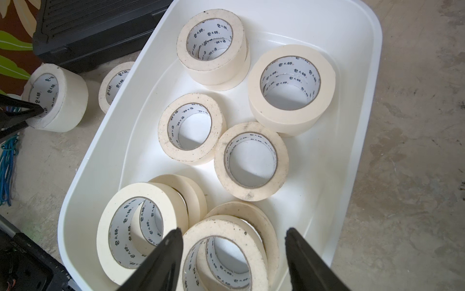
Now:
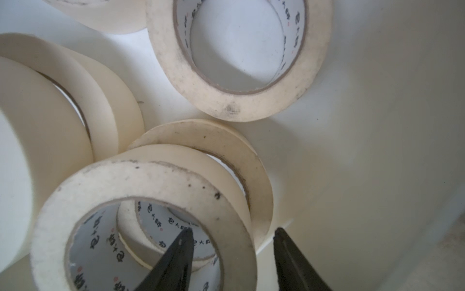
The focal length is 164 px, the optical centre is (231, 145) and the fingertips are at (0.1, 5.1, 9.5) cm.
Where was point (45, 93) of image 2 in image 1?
[175, 196]
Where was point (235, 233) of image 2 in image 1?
[254, 251]
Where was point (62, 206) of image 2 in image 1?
[186, 241]
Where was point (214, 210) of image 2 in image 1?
[244, 240]
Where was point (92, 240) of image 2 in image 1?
[189, 265]
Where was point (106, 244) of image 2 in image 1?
[192, 272]
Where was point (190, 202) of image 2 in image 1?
[234, 236]
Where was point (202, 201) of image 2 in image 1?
[239, 236]
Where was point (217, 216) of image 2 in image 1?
[246, 243]
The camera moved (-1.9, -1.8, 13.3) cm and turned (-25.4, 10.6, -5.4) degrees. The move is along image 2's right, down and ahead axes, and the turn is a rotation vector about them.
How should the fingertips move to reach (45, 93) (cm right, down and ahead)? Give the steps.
Match in image 1: (175, 196)
Lens distortion: small
With the camera's turn undone = (175, 196) rotated by (25.4, -10.6, 5.4) degrees = (139, 115)
Parallax in x = 139 − 45 = 94 px
Pixels from centre = 139 − 231 = -92 px
Depth = (focal length × move right − pixels from centre × move ahead) / parallax = (164 × (-1.9) − (-92) × 13.3) / 94 = (-311.6 − (-1223.6)) / 94 = 912 / 94 = 9.7 cm
Right of the camera ≈ -11.1 cm
Down from the camera ≈ -2.8 cm
From the fingertips = (right, down, depth) − fingertips = (-11.1, -2.8, 9.7) − (0.1, 5.1, 9.5) = (-11.2, -7.9, 0.2) cm
Between the fingers? no
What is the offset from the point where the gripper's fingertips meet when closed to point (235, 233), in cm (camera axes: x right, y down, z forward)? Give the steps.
Match in image 1: (254, 251)
Lens distortion: small, but non-square pixels can throw off triangulation
Depth by eye ≈ 8.0 cm
Right of the camera ≈ 0.2 cm
Down from the camera ≈ 4.0 cm
From the fingertips = (right, down, depth) − fingertips = (0.2, 4.0, 8.0) − (0.1, 5.1, 9.5) = (0.1, -1.1, -1.5) cm
Between the fingers? maybe
